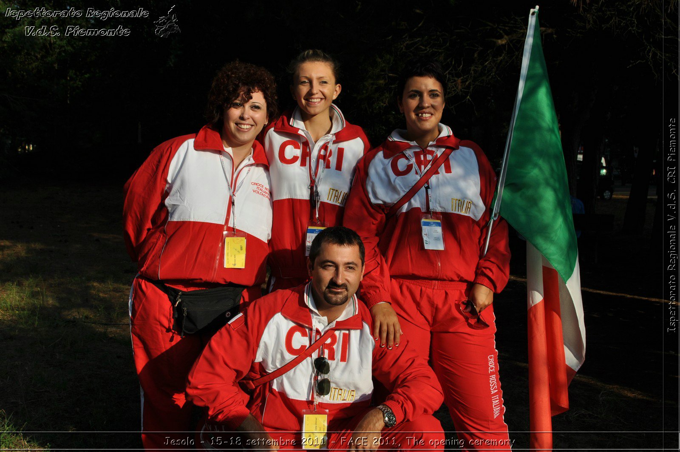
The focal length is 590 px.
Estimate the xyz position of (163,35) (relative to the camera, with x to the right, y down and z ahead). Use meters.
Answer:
(-3.50, -3.77, 11.64)

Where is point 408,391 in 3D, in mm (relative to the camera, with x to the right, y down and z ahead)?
(353, 859, 3045)

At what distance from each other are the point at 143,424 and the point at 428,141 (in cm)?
242

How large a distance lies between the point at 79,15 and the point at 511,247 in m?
9.15

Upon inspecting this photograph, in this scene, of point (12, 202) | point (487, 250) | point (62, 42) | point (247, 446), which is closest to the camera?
point (247, 446)

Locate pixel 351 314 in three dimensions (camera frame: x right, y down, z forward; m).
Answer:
(0.06, 0.48, 3.20)

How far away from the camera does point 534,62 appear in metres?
3.70

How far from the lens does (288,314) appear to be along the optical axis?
3139 millimetres

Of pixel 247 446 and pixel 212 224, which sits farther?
pixel 212 224

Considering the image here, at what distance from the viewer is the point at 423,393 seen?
10.1 feet

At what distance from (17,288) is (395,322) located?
22.3 feet

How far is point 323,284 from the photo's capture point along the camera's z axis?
3.12 meters

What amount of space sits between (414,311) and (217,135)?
5.25 ft

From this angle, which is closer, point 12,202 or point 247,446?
point 247,446

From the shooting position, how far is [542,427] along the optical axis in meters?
3.50

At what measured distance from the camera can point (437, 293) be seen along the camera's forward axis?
3316 millimetres

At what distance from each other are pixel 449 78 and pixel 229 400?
253 inches

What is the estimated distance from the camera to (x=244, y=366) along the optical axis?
3.10 metres

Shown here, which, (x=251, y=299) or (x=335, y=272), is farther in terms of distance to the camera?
(x=251, y=299)

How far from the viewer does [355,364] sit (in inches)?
125

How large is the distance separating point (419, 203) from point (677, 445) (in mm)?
3027

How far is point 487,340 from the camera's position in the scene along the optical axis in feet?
11.0

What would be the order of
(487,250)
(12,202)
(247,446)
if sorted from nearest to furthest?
(247,446) → (487,250) → (12,202)
